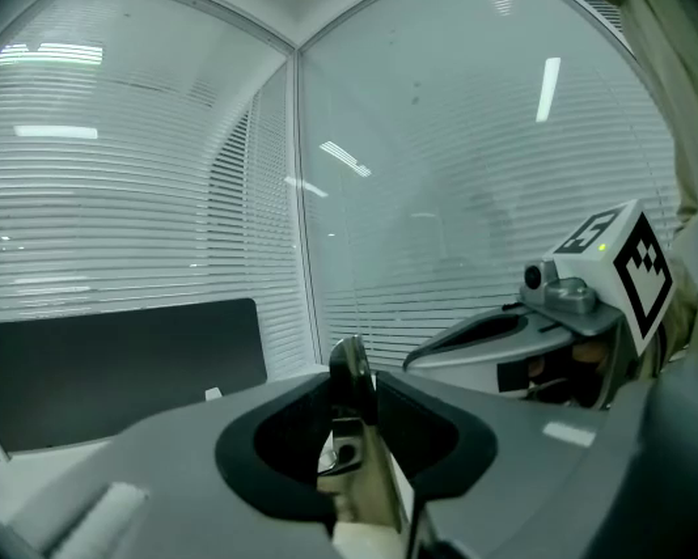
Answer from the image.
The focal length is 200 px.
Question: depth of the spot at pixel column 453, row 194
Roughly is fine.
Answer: 44 centimeters

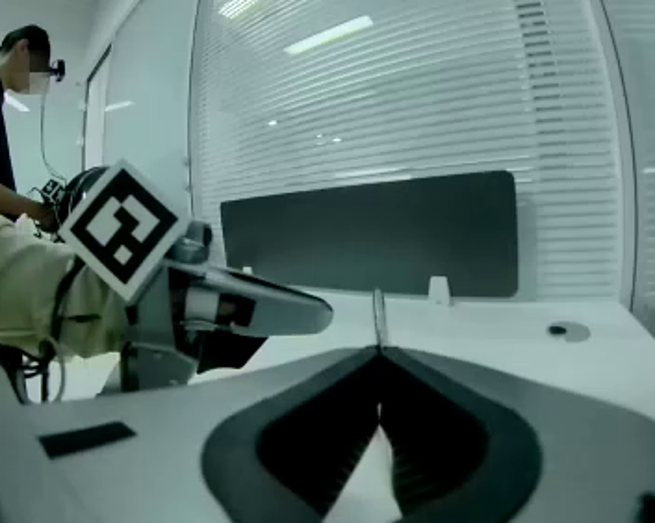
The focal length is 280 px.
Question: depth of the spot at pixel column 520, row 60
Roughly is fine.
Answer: 37 centimeters

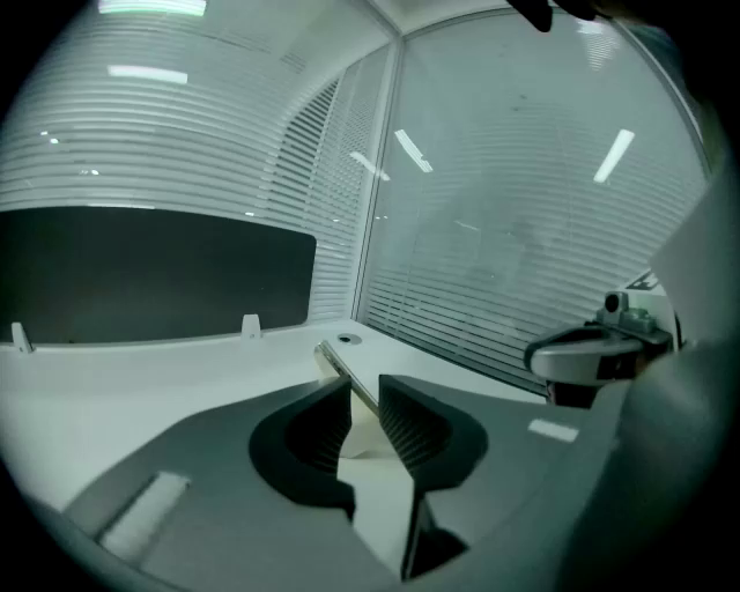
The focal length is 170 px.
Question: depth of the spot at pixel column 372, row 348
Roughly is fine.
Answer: 44 centimeters

